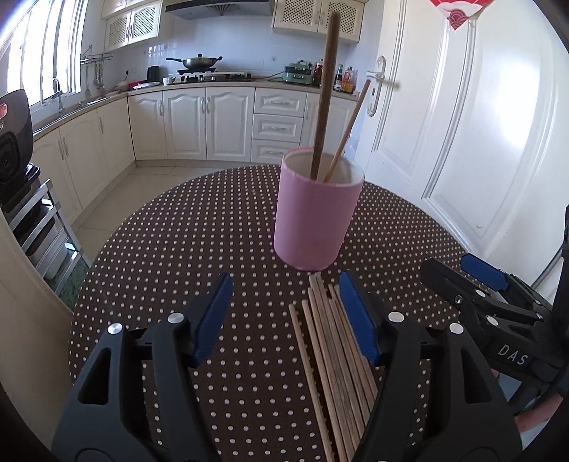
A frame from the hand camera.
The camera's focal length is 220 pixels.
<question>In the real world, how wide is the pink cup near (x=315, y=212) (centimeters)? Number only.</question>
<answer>7.0</answer>
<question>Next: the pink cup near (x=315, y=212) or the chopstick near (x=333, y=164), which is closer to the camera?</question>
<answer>pink cup</answer>
